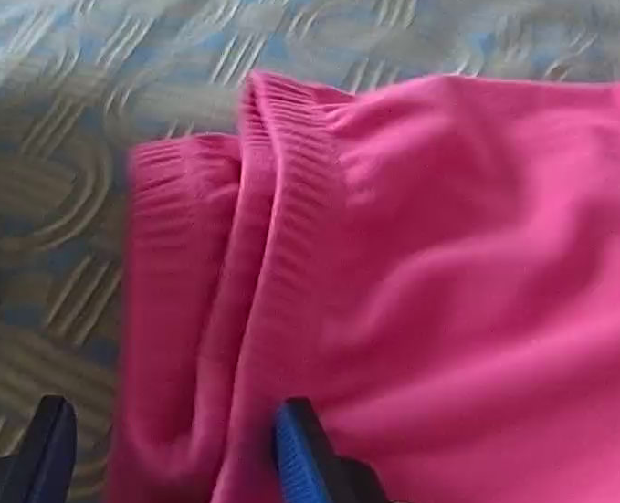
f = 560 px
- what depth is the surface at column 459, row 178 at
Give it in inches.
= 7.3
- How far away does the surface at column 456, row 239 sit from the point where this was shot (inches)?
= 6.7
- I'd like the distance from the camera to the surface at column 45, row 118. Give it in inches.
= 9.1
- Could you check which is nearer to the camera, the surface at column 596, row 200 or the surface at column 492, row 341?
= surface at column 492, row 341
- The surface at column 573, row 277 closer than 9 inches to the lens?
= yep
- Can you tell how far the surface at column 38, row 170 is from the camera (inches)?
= 8.4
